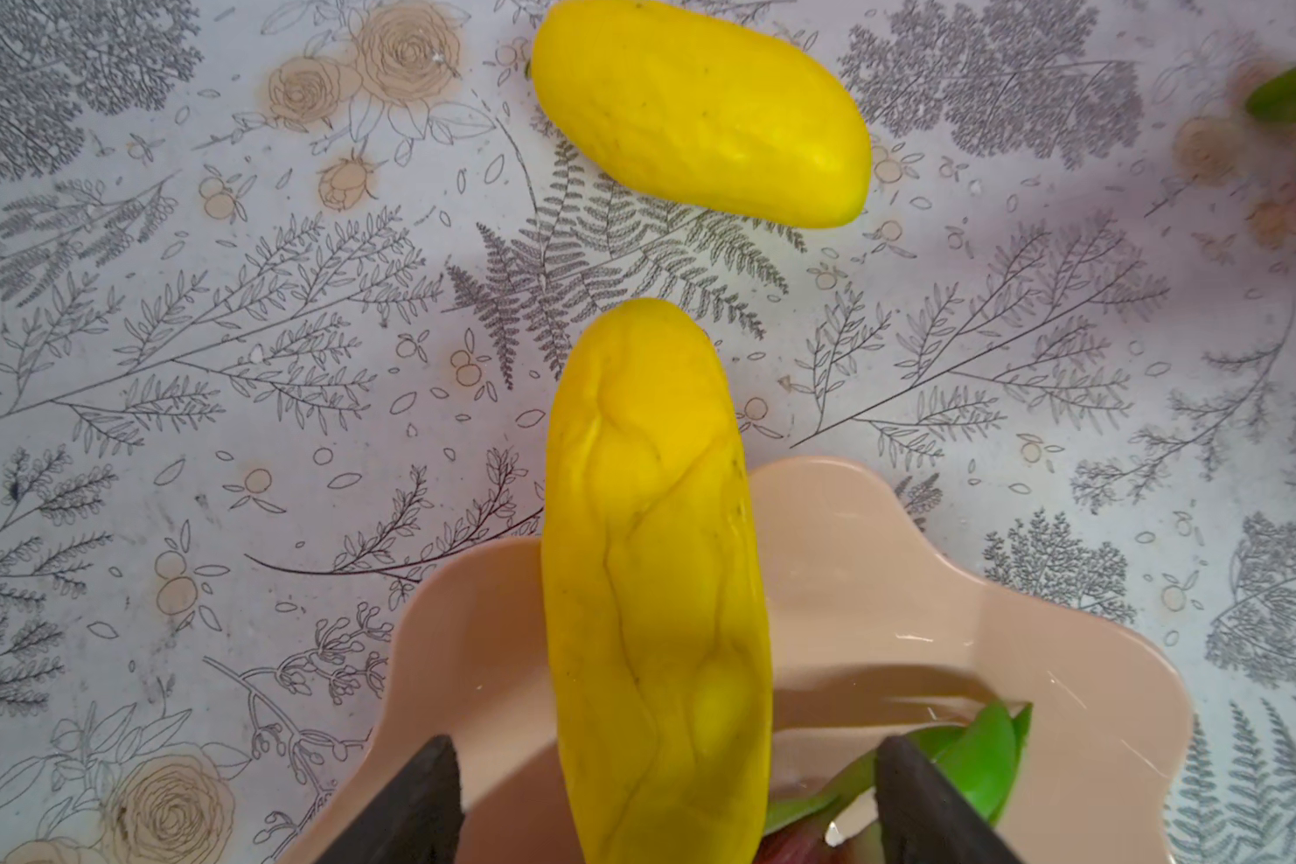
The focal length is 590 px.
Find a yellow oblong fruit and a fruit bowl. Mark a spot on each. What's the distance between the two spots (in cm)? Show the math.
Yellow oblong fruit: pixel (705, 113), depth ≈ 18.1 cm
Fruit bowl: pixel (972, 644), depth ≈ 15.5 cm
Difference in the image plane ≈ 16.0 cm
Depth difference = 18.1 − 15.5 = 2.6 cm
Distance = √(difference in the image plane² + depth difference²) = √(16.0² + 2.6²) = 16.2 cm
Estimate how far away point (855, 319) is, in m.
0.219
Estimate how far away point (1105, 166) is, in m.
0.235
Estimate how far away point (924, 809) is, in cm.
8.0
